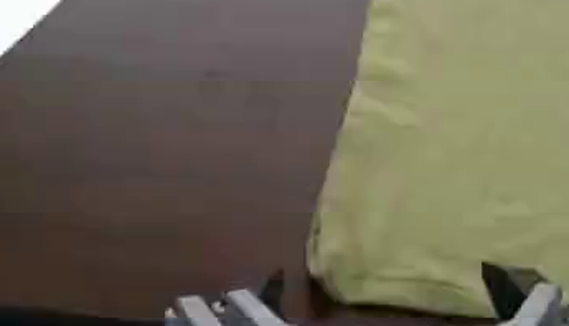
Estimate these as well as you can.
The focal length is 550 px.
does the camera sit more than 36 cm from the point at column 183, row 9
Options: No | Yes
Yes

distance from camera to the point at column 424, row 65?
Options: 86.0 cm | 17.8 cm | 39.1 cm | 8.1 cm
39.1 cm

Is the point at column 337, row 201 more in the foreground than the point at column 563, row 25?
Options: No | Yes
Yes

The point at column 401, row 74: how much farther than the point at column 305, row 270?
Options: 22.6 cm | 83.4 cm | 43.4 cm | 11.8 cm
11.8 cm

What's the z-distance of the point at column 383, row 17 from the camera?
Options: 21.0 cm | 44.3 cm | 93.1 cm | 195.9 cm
44.3 cm

